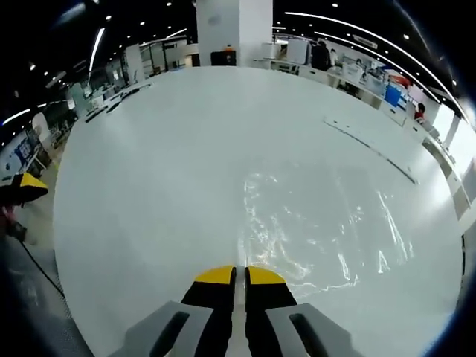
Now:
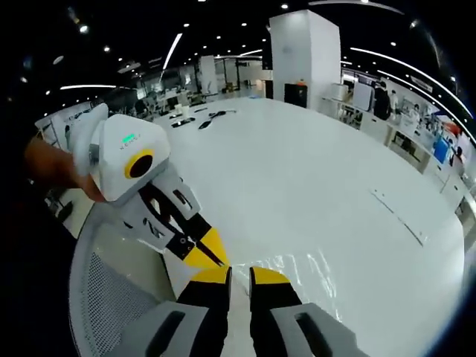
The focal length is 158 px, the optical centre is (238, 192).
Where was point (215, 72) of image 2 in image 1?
[141, 60]
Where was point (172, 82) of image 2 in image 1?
[99, 82]
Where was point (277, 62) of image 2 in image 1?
[202, 34]
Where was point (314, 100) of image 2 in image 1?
[245, 63]
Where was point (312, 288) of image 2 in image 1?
hidden
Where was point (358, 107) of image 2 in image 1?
[294, 62]
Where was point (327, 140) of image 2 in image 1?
[257, 83]
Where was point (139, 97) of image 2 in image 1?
[70, 107]
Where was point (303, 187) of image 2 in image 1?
[221, 130]
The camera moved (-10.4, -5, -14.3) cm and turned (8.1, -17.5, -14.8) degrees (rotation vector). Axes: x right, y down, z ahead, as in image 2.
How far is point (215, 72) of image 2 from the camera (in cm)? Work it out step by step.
In image 1: (141, 60)
Lens distortion: too large to triangulate
Depth by eye: about 476.3 cm
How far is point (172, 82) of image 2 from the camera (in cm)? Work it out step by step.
In image 1: (99, 82)
Lens distortion: too large to triangulate
Depth by eye: about 456.4 cm
